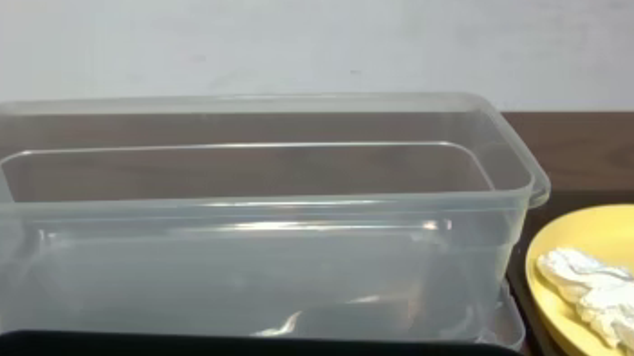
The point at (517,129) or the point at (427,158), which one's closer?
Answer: The point at (427,158)
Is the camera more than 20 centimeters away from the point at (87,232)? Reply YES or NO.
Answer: YES
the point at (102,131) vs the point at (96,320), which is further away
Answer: The point at (102,131)
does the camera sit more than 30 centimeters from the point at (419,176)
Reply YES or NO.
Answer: YES
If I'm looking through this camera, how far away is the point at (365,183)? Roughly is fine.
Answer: About 39 centimeters
